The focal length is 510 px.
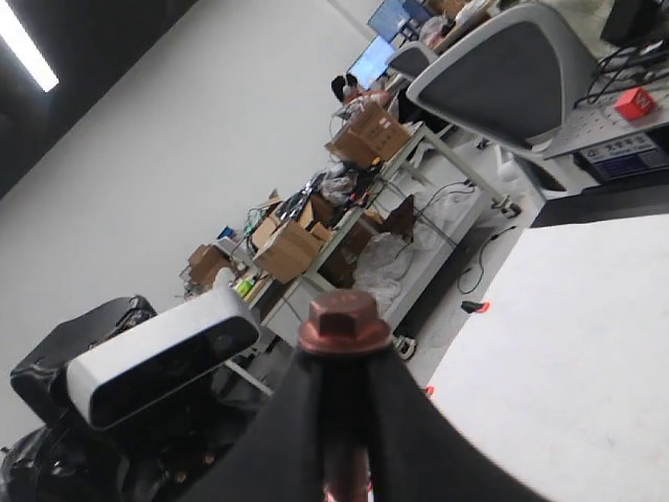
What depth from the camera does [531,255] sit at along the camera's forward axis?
0.790 m

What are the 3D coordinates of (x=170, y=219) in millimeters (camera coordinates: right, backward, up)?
(-1183, -3620, 68)

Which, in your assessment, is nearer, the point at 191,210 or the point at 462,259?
the point at 462,259

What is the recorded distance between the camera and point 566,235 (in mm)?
753

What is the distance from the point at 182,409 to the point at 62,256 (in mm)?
3596

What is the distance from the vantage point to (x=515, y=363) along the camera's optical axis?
0.646 meters

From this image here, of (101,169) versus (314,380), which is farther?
(101,169)

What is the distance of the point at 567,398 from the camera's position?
21.39 inches

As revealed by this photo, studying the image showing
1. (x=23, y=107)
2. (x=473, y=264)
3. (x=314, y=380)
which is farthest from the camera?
(x=23, y=107)

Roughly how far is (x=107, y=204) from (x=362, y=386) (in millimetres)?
3765

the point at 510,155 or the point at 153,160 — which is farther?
the point at 153,160

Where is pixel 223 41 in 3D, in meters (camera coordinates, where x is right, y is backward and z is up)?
(-0.871, -3.884, 1.416)

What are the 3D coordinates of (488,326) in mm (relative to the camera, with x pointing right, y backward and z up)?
(220, -750, -143)

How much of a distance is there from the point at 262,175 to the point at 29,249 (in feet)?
5.285

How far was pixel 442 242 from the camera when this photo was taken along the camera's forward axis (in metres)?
2.514

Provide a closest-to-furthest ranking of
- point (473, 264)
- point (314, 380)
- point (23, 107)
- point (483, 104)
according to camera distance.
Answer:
point (314, 380), point (483, 104), point (473, 264), point (23, 107)

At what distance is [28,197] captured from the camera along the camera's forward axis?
3.383m

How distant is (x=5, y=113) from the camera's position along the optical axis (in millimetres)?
3393

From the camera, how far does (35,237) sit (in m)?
3.370

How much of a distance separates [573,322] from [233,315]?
509 millimetres

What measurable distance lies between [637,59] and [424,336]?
5.855 ft

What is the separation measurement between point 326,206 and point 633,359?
204.2 centimetres

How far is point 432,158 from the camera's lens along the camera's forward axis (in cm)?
375.4
